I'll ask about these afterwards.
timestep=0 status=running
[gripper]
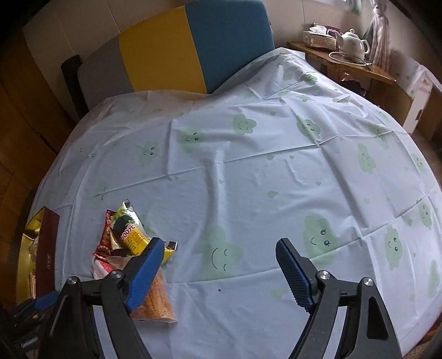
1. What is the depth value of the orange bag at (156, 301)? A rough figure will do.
~148 millimeters
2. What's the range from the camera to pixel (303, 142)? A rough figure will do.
~253 millimeters
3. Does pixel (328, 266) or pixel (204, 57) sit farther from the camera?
pixel (204, 57)
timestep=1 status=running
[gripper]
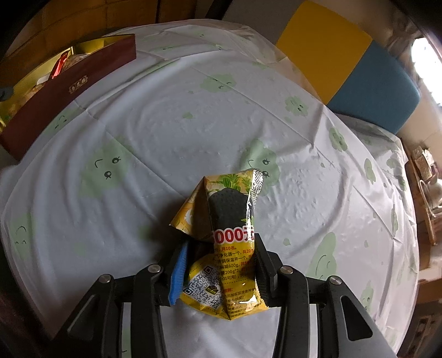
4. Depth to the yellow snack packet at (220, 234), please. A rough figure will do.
~95 millimeters
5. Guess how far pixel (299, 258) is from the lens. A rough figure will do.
~137 millimeters
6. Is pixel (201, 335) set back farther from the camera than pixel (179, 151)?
no
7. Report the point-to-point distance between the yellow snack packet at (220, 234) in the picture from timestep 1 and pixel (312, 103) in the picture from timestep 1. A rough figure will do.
~315 millimeters
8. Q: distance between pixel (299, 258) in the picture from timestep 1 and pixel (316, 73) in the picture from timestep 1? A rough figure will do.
~843 millimeters
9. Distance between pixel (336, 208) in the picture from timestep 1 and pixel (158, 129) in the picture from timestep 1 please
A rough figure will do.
~223 millimeters
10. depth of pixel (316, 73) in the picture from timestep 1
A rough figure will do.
~556 millimeters
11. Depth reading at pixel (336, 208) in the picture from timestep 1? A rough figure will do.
~173 millimeters
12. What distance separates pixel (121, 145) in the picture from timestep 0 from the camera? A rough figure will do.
~355 millimeters
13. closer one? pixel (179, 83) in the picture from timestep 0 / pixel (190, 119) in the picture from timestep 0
pixel (190, 119) in the picture from timestep 0
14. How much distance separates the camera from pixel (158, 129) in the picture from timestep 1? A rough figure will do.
~154 millimeters
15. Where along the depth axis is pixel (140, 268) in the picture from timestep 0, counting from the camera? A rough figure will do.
~76 millimeters
